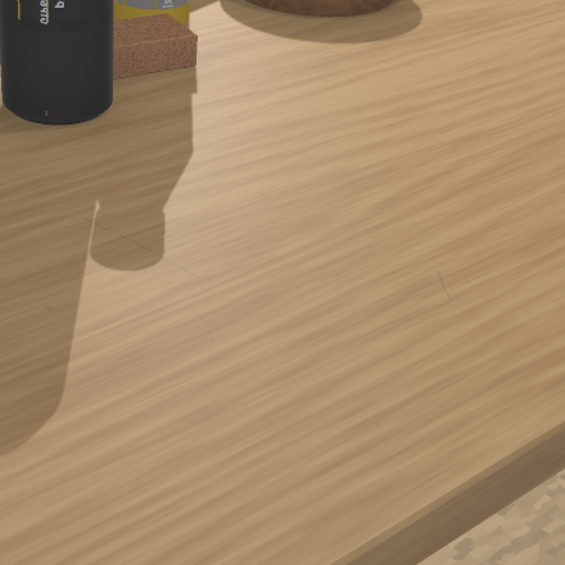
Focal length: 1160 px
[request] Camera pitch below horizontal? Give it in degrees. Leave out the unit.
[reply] 33
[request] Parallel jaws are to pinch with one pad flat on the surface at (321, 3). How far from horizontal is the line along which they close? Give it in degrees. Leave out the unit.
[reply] 19
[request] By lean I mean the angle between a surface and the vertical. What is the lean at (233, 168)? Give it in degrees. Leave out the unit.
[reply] 90
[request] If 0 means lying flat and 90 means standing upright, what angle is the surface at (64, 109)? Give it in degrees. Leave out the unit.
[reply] 90
